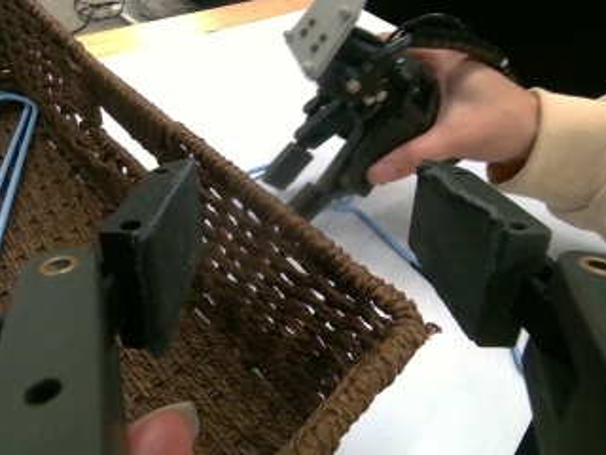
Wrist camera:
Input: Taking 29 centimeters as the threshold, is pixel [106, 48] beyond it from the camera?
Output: yes
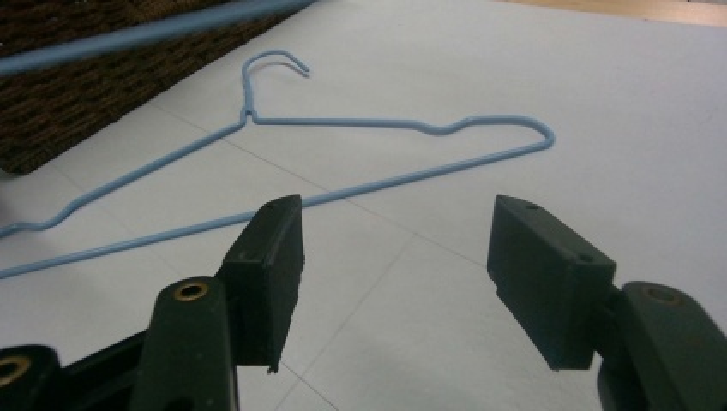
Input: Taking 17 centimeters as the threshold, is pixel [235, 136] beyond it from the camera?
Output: yes
